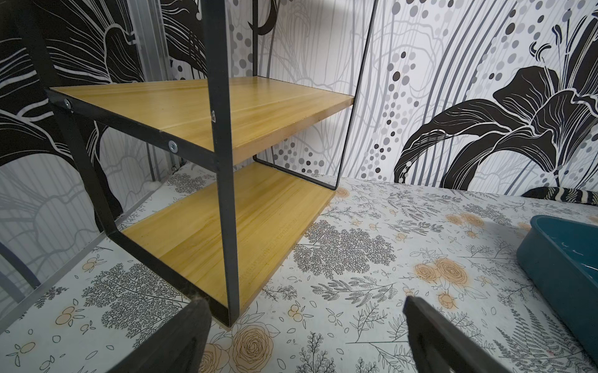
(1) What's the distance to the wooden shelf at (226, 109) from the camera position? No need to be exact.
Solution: approximately 5 inches
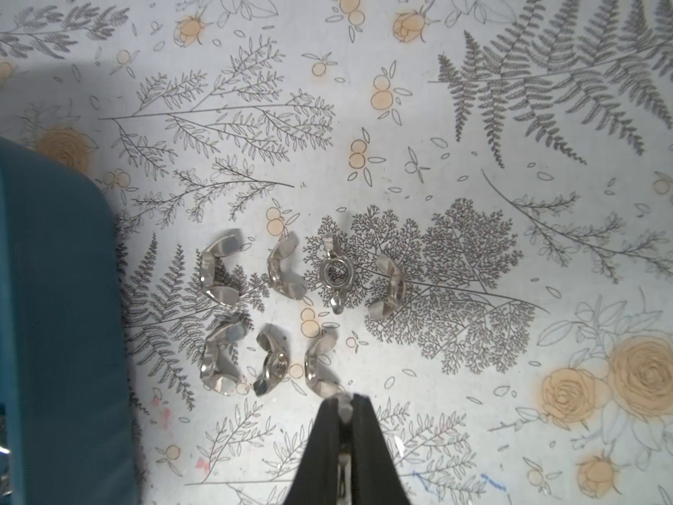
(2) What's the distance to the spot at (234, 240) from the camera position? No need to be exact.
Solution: approximately 7 inches
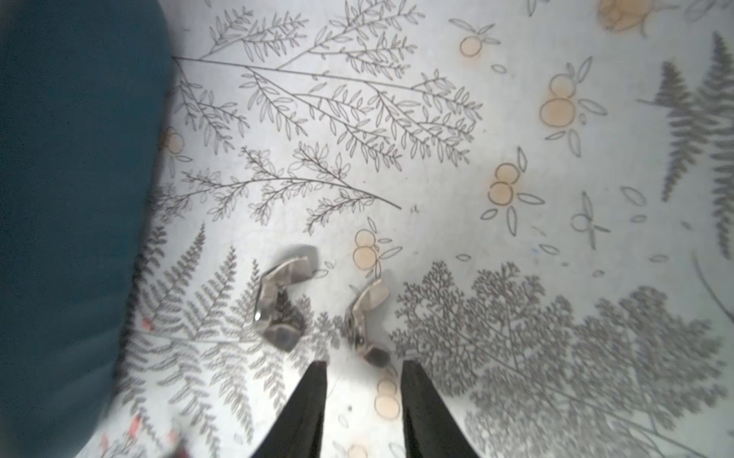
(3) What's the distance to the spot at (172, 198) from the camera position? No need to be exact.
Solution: approximately 5 inches
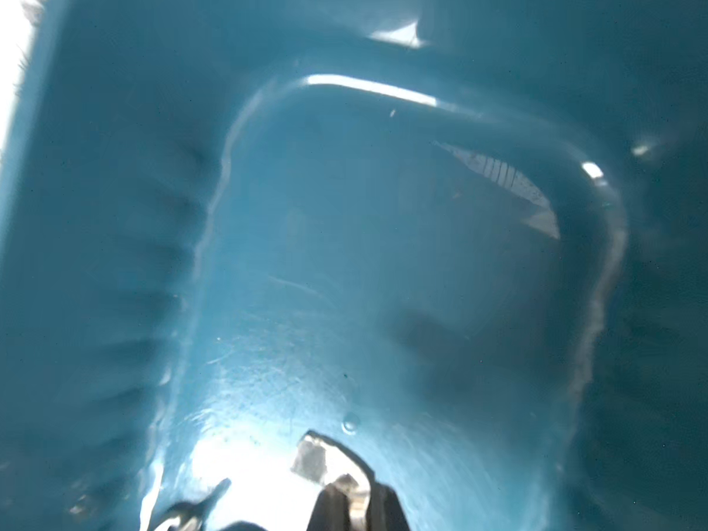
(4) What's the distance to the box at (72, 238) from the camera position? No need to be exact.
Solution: approximately 4 inches
